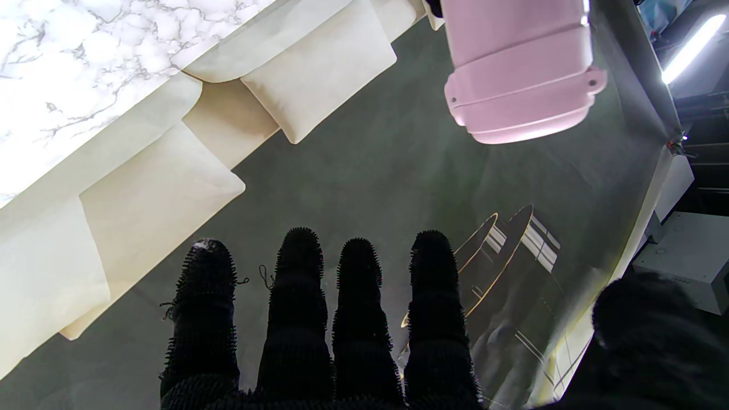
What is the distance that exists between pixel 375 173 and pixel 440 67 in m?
0.315

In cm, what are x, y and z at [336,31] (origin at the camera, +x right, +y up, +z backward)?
(-3.9, 35.5, -61.9)

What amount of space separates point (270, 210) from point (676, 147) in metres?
1.381

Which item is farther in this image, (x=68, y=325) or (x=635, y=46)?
(x=635, y=46)

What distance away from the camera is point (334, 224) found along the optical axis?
0.634 meters

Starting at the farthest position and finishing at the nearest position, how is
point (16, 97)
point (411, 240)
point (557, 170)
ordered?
point (557, 170) → point (411, 240) → point (16, 97)

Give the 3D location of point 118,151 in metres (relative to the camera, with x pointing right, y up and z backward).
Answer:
(-0.350, 0.085, -0.454)

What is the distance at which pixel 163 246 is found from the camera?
488 millimetres

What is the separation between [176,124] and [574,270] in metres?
1.008

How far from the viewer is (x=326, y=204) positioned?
628 mm

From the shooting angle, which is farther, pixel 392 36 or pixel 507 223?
pixel 507 223

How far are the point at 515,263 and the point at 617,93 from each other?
0.682 meters

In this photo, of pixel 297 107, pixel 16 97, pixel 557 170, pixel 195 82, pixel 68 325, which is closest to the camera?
pixel 16 97

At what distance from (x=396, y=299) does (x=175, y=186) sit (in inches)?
19.27

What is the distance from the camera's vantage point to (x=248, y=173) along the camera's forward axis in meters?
0.560

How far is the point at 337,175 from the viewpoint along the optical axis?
645 mm

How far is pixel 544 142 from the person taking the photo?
2.890ft

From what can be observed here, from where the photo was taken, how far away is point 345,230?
646 millimetres

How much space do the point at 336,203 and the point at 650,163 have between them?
3.562ft

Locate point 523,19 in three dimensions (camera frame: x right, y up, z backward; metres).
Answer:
(0.072, 0.082, -0.133)

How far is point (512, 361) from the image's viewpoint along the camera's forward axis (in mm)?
747

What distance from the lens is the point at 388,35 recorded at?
67.1 centimetres
